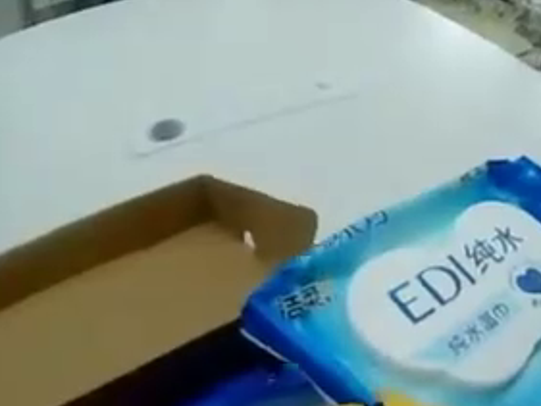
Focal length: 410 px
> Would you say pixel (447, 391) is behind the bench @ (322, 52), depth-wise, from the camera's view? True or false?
False
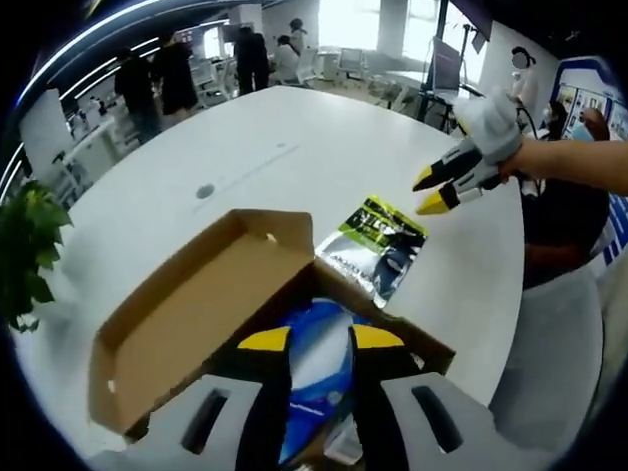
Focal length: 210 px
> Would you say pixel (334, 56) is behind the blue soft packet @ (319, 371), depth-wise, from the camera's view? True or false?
True
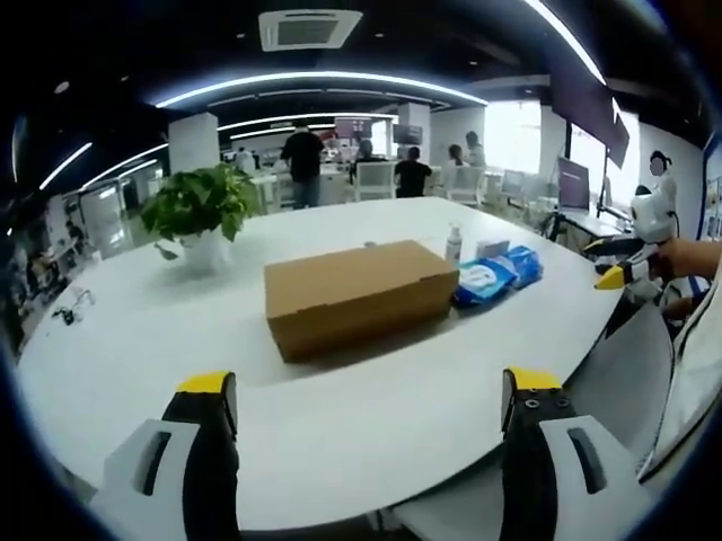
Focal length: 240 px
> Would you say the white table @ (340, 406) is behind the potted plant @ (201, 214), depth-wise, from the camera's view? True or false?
False
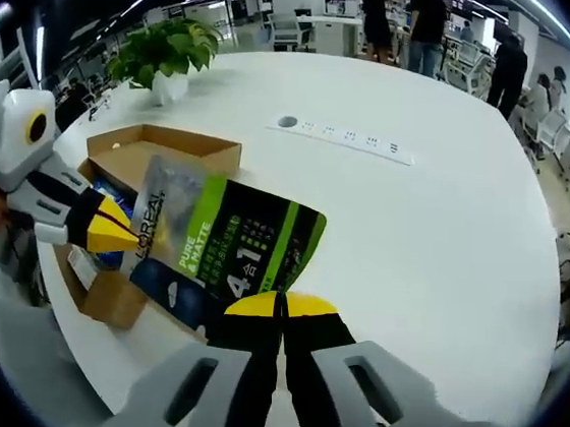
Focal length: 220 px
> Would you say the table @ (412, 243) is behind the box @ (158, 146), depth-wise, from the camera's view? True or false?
False
